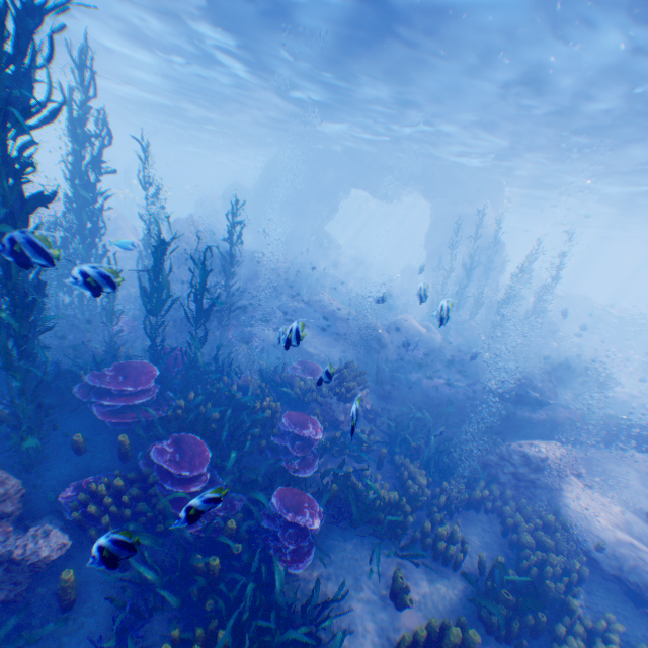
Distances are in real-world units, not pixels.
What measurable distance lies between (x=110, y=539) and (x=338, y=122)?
83.8ft

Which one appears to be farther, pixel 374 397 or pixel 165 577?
pixel 374 397

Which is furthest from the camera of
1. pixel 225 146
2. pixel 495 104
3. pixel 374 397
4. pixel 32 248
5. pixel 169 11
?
pixel 225 146

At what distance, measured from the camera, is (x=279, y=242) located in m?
34.5

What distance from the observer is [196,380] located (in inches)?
323

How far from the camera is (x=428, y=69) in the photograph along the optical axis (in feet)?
44.4

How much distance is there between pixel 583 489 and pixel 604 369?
1847cm

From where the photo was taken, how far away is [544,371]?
40.1ft

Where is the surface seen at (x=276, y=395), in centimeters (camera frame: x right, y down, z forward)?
(-133, 202, 916)

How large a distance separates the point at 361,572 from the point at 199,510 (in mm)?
4199

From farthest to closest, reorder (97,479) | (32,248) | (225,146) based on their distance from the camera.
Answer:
(225,146) → (97,479) → (32,248)

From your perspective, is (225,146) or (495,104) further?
(225,146)

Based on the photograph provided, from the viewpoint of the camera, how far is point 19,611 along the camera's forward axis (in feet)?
13.7

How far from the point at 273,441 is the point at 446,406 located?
5.56m

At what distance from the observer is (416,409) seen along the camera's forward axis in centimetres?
1039

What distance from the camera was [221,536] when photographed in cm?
521

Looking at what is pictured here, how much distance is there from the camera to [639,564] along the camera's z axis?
248 inches

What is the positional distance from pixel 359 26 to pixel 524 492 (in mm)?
15878

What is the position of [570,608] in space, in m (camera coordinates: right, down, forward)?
(4.15, 4.78, 5.46)

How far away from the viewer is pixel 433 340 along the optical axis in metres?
17.2

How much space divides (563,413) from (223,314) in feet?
38.8

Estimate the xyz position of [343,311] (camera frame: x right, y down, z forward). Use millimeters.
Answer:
(1019, -653, 16719)

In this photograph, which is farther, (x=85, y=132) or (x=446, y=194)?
(x=446, y=194)
